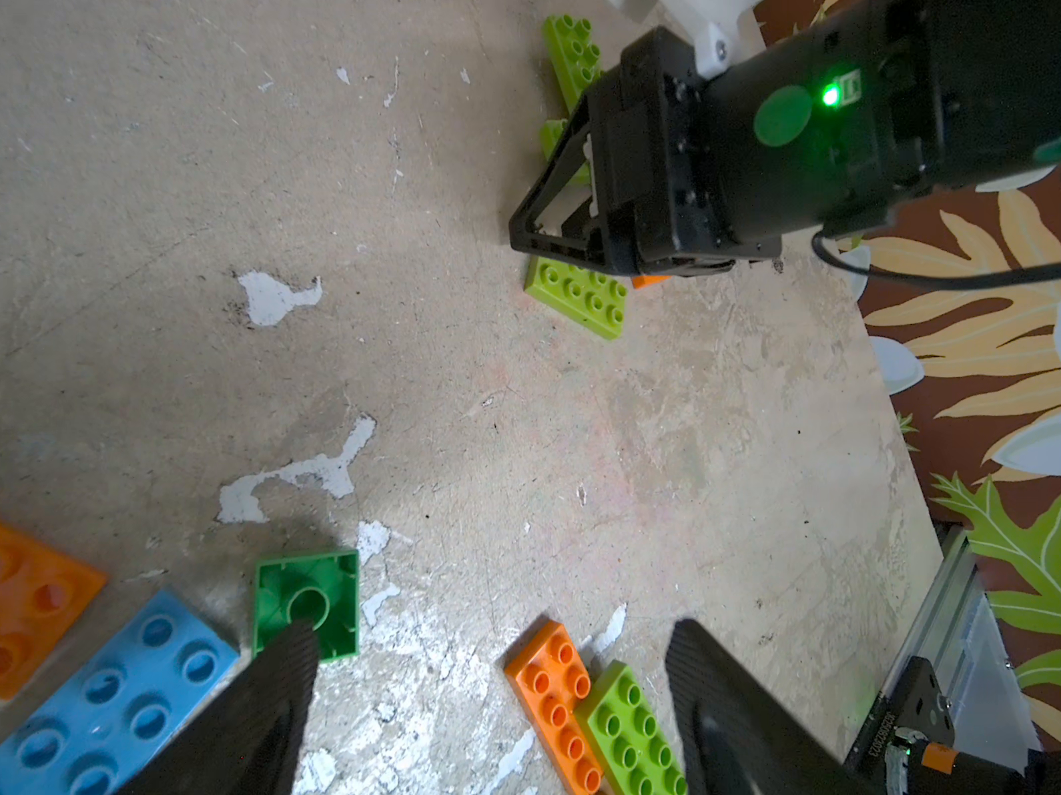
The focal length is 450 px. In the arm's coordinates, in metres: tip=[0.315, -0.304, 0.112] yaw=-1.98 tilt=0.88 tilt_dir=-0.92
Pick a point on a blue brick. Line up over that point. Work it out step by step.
Blue brick: pixel (110, 718)
Spot straight below the gripper: (372, 593)
Error right in the image ≈ -0.074 m
Error up in the image ≈ -0.026 m
Image right, in the arm's axes = (cos(yaw), sin(yaw)) = (cos(-1.98), sin(-1.98)) = (-0.398, -0.917)
Image up, in the arm's axes = (-sin(yaw), cos(yaw)) = (0.917, -0.398)
Move = error right × image right + error up × image up = -0.074 × (-0.398, -0.917) + (-0.026) × (0.917, -0.398) = (0.006, 0.078) m
New position = tip + move = (0.315, -0.304) + (0.006, 0.078) = (0.321, -0.226) m
Length of the move = √(0.006² + 0.078²) = 0.078 m
Lined up already (within 0.02 m)? 0.078 ≥ 0.02, so no
